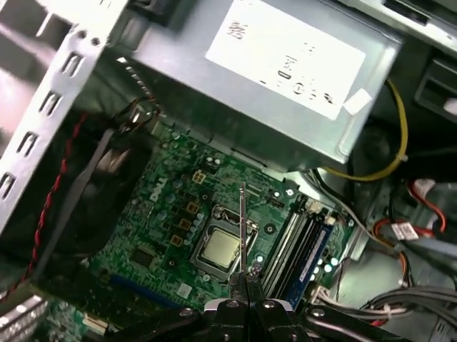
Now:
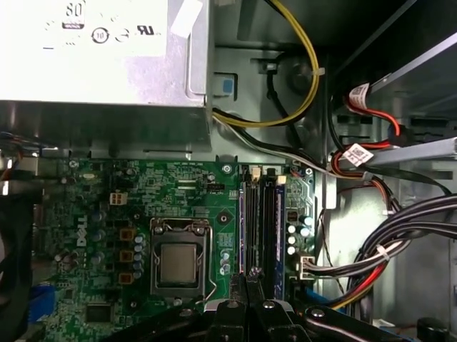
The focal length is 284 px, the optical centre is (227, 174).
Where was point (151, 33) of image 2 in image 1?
[331, 102]
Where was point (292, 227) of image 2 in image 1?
[320, 260]
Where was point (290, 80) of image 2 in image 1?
[366, 145]
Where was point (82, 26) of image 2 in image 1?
[290, 77]
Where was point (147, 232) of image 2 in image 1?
[207, 213]
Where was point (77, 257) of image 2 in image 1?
[145, 207]
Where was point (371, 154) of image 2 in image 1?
[416, 236]
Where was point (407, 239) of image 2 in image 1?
[411, 309]
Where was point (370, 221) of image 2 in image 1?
[379, 283]
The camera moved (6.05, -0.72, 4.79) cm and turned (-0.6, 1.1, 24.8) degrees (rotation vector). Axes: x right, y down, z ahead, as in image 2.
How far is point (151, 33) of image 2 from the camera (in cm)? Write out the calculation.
In image 1: (331, 102)
Lens distortion: small
Corrected for the turn = (331, 102) rotated by (0.6, -1.1, -24.8) degrees = (285, 64)
Disparity in x = 285 - 151 = 134 px
Pixels from centre = 285 - 227 = 58 px
Depth = (focal length * move right - pixels from centre * move ahead) / disparity = (284 * 6.05 - 58 * 4.79) / 134 = (1718.2 - 277.82) / 134 = 1440.38 / 134 = 10.7 cm
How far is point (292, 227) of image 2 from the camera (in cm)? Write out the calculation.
In image 1: (320, 260)
Lens distortion: small
Corrected for the turn = (320, 260) rotated by (0.6, -1.1, -24.8) degrees = (340, 211)
Disparity in x = 340 - 292 = 48 px
Pixels from centre = 340 - 227 = 113 px
Depth = (focal length * move right - pixels from centre * move ahead) / disparity = (284 * 6.05 - 113 * 4.79) / 48 = (1718.2 - 541.27) / 48 = 1176.93 / 48 = 24.5 cm
